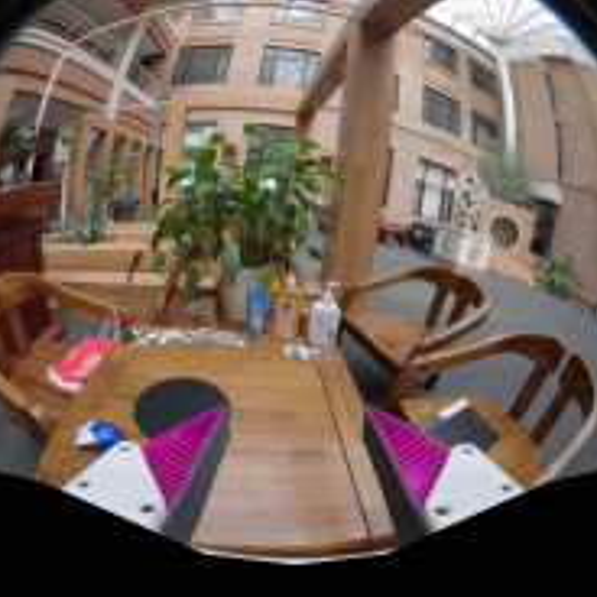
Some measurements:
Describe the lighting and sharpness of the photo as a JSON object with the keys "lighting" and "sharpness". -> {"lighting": "bright daylight", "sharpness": "slightly blurry"}
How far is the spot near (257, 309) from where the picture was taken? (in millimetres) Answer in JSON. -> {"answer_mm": 817}
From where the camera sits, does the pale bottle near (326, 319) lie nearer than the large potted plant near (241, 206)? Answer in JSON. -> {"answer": true}
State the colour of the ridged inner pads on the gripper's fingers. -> Magenta
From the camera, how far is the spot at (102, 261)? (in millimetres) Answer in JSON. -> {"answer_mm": 2042}
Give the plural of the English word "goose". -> Geese
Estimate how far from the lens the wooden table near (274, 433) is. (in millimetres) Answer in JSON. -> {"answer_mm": 516}
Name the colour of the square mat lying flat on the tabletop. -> The flat mat is round, and it's black.
